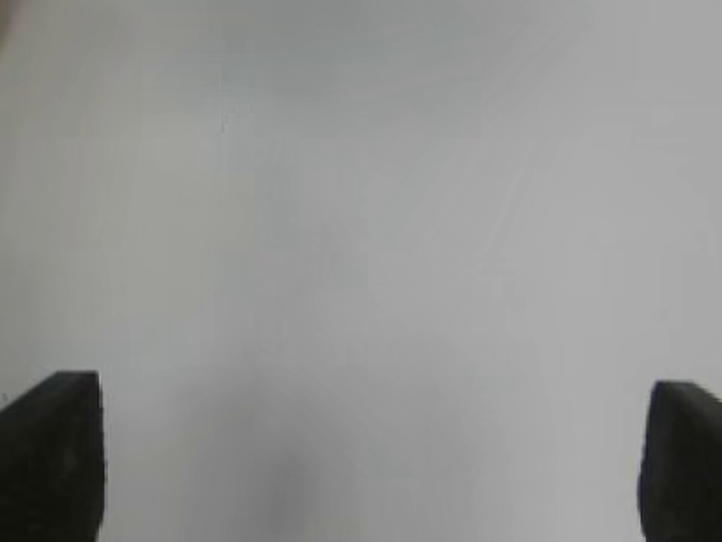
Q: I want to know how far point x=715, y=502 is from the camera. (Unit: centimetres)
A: 10.2 centimetres
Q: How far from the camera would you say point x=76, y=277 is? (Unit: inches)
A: 13.3 inches
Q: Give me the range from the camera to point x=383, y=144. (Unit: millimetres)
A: 354 millimetres
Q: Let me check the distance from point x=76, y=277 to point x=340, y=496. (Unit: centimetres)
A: 12.5 centimetres
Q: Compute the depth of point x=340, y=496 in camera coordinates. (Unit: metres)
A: 0.313 metres
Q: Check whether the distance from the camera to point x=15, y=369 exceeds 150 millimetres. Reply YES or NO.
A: YES
